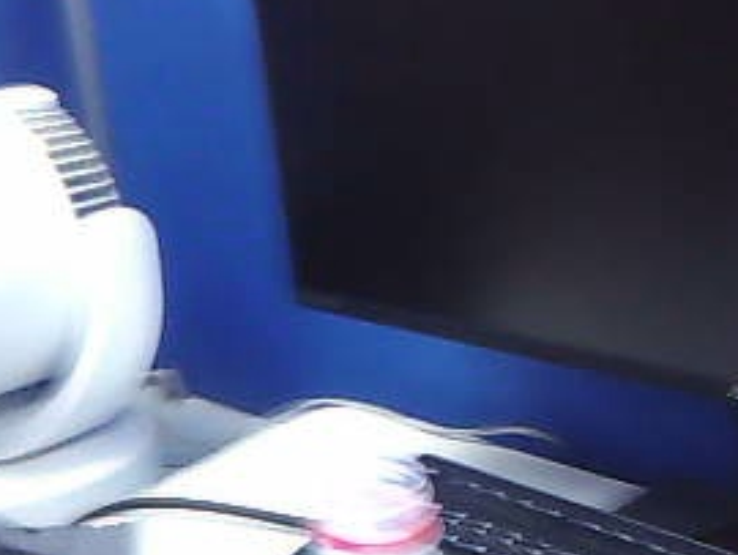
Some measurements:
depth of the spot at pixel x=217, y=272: 101.6 centimeters
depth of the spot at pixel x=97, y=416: 86.6 centimeters
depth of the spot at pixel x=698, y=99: 53.2 centimeters
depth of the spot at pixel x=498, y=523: 67.5 centimeters
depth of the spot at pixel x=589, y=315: 60.4 centimeters
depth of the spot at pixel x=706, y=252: 55.1 centimeters
